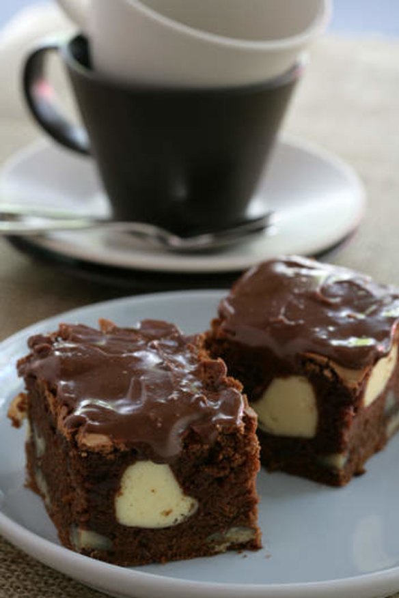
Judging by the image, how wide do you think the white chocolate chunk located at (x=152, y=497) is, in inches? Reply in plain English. I'd estimate 0.8 inches.
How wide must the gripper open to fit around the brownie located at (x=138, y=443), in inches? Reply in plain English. It's about 2.3 inches across.
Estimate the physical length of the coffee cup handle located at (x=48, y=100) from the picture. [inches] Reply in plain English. Looks like 1.6 inches.
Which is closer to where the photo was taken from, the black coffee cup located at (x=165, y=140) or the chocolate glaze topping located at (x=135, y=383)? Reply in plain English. The chocolate glaze topping is the nearer one.
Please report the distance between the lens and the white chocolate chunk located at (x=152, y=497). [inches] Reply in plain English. 15.4 inches from the camera.
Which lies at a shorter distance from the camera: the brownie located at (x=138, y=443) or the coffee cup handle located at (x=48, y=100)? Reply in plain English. The closer one is the brownie.
